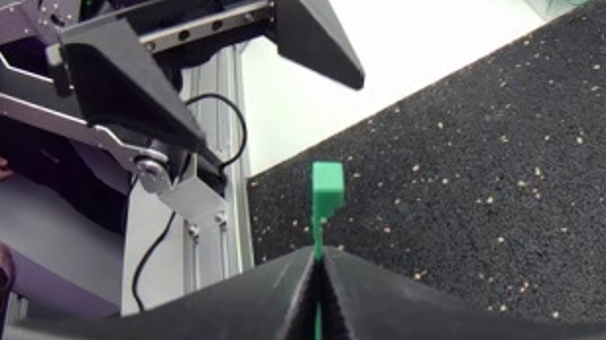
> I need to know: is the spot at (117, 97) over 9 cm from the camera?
Yep
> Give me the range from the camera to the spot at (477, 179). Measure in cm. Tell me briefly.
The distance from the camera to the spot at (477, 179) is 38.4 cm.
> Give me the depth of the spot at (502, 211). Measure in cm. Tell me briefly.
The distance from the camera to the spot at (502, 211) is 35.4 cm.
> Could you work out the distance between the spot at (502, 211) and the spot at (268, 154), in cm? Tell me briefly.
Between the spot at (502, 211) and the spot at (268, 154), the distance is 30.6 cm.
